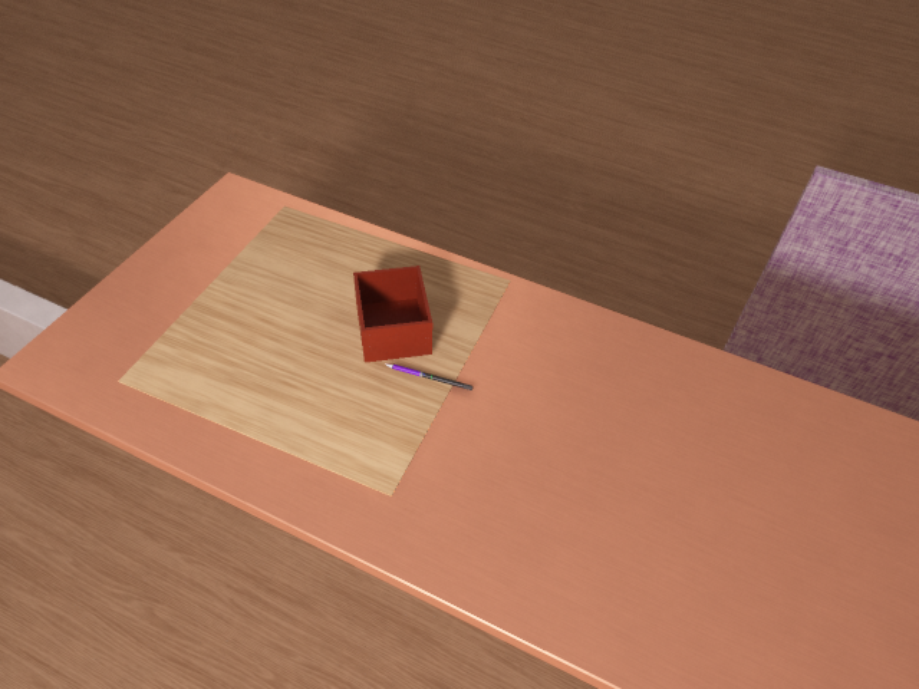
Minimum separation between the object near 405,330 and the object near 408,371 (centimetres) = 1.0
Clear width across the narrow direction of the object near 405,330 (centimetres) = 8.9
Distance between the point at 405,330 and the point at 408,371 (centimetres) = 6.1
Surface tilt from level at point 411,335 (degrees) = 90
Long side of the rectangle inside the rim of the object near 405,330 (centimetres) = 10.6
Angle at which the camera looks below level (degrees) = 50
